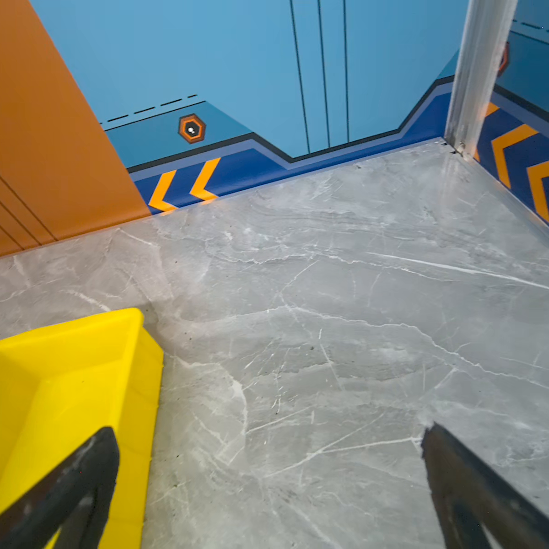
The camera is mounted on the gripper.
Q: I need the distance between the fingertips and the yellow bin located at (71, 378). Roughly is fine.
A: Around 0.37 metres.
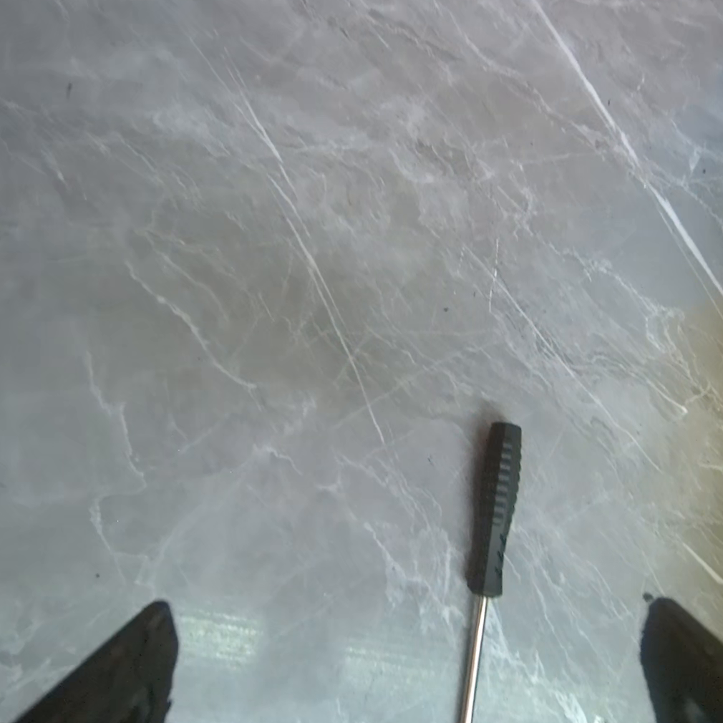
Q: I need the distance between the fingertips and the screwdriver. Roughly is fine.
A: Around 0.13 metres.
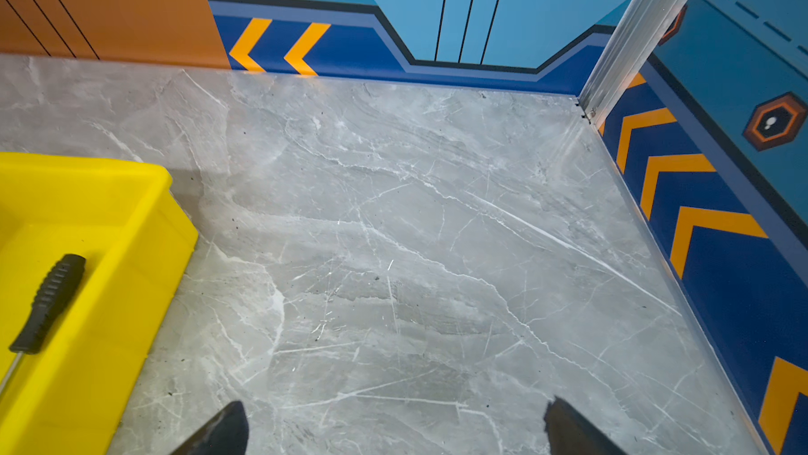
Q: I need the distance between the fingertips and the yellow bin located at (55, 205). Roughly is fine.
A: Around 0.35 metres.
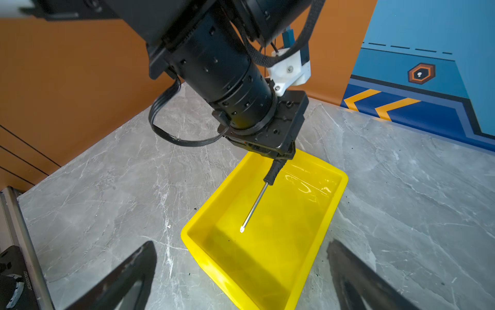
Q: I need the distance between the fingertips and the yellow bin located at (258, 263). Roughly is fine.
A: Around 0.24 metres.
